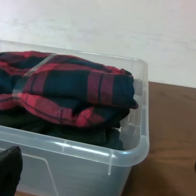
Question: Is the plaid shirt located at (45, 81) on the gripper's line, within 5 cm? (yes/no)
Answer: No

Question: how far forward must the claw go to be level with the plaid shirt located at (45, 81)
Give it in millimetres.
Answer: 127 mm

